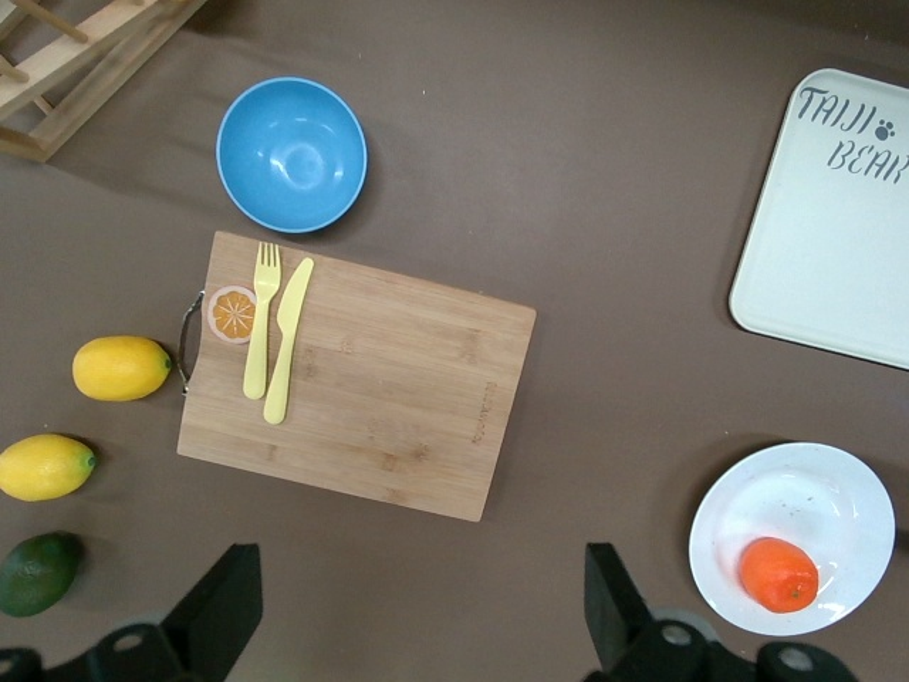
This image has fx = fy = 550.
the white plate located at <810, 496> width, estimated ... 225 millimetres
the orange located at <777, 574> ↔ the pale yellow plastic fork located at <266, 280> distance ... 600 millimetres
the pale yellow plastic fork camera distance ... 542 millimetres
